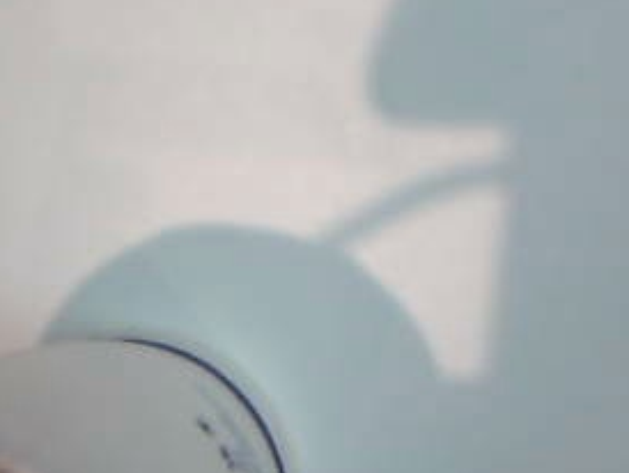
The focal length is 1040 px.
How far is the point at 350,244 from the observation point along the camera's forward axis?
0.161 m

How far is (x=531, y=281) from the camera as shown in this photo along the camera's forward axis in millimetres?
157

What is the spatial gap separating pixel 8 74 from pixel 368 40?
0.058 meters

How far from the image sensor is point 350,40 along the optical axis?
15.8cm

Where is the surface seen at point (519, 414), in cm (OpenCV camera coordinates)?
(3.1, 2.7, 16.0)

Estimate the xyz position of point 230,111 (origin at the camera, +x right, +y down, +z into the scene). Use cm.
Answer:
(-1.3, -2.0, 16.2)

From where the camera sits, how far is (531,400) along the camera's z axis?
0.159 m

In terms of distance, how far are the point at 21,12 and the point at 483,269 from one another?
0.083 metres

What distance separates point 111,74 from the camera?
0.165m

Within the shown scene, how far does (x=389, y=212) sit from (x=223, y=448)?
44 millimetres

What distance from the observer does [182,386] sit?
6.00 inches

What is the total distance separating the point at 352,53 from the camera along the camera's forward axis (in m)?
0.158

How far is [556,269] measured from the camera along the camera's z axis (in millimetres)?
156

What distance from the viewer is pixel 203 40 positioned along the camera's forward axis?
161mm

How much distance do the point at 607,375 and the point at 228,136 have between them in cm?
6.8

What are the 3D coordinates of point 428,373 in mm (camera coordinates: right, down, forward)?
(18, 21, 161)

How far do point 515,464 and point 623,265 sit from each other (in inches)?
1.37

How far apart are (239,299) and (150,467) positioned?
49mm
